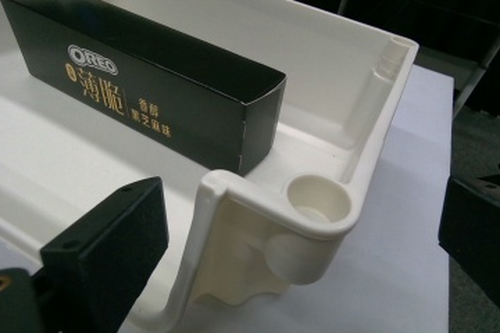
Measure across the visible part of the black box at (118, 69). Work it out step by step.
Actual size ≈ 18.9 cm
Endpoints: (12, 27), (274, 131)
Apparent size = √((274 - 12)² + (131 - 27)²) = 282 px
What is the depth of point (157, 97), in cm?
17.1
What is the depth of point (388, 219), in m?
0.188
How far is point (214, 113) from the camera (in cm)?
15.7
